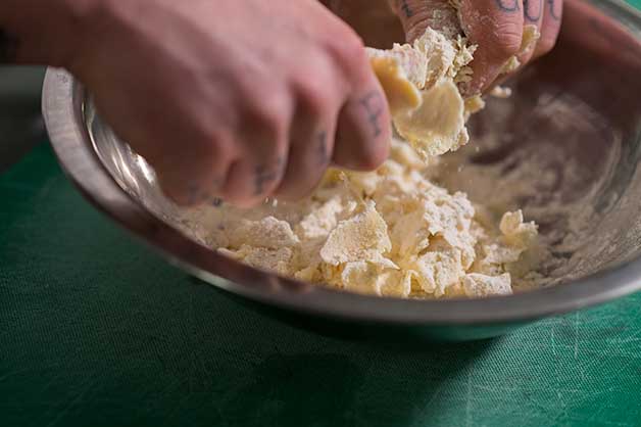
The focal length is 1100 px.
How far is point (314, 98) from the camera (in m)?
0.458
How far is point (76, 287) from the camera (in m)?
0.614
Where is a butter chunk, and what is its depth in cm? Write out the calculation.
Pixel: (357, 238)
Endpoints: (323, 258), (385, 223)
Size in the image = √((385 - 323)² + (258 - 223)²) = 71 px
Physical size ≈ 3.8 cm
Distance from the camera = focal length × physical size / size in the image = 1100 × 3.8 / 71 = 58.9 cm
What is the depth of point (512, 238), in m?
0.645
